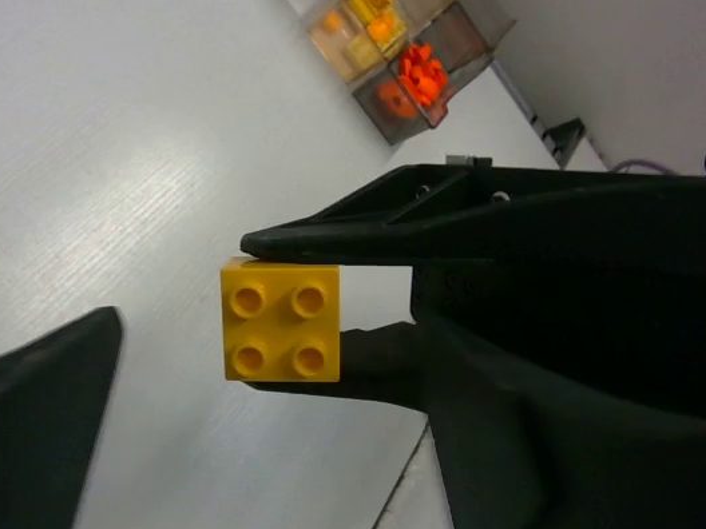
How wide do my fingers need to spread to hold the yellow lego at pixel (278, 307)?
Approximately 31 mm.
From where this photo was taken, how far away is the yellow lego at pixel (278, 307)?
Depth: 142 mm.
